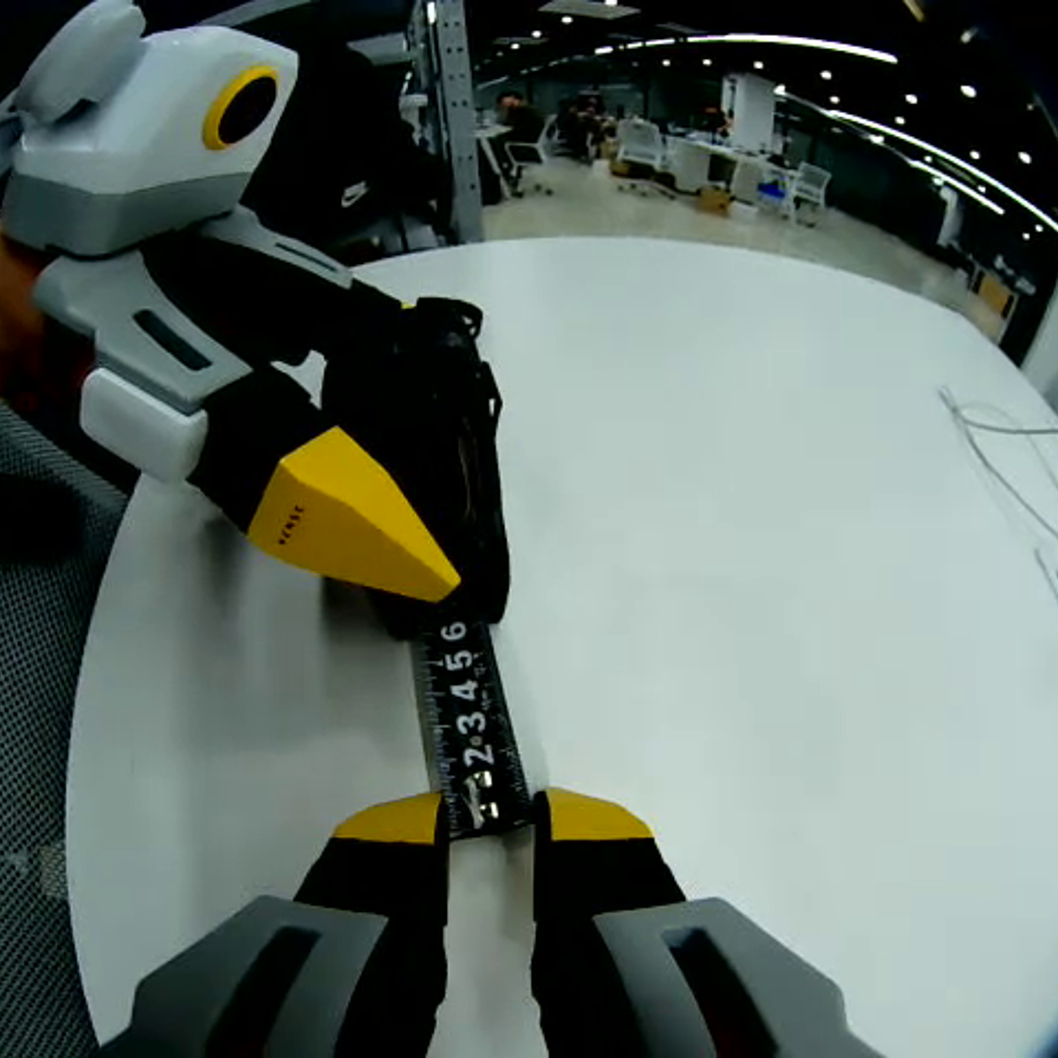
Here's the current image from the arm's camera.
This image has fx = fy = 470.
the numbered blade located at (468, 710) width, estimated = 2.0 centimeters
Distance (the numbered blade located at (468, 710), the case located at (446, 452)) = 7.3 centimeters
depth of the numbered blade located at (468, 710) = 12.4 centimeters
